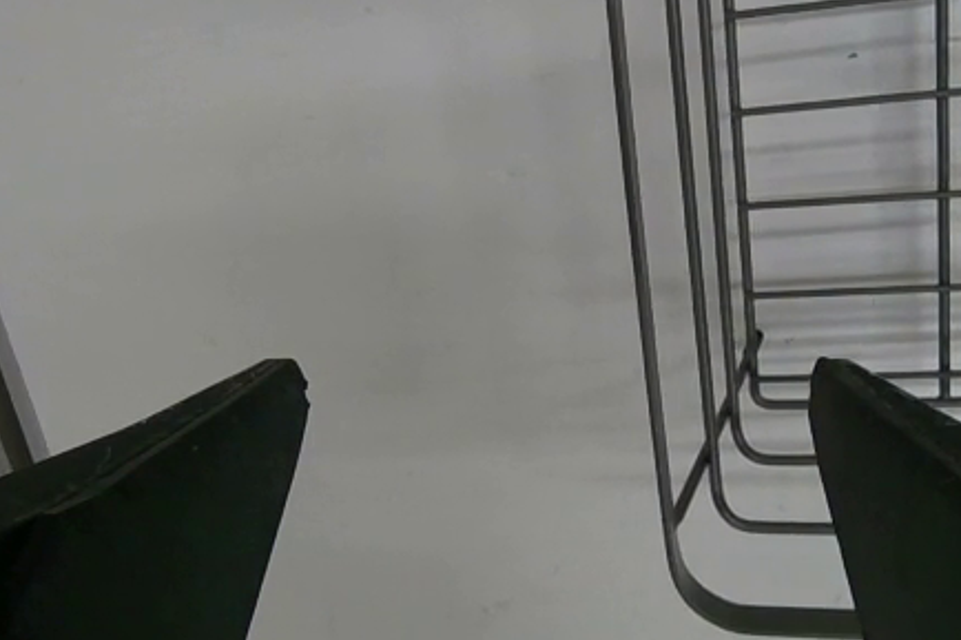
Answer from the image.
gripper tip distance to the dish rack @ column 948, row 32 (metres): 0.20
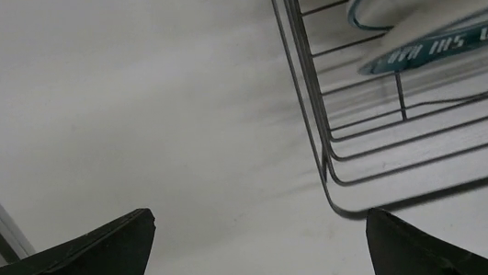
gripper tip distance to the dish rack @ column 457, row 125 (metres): 0.25
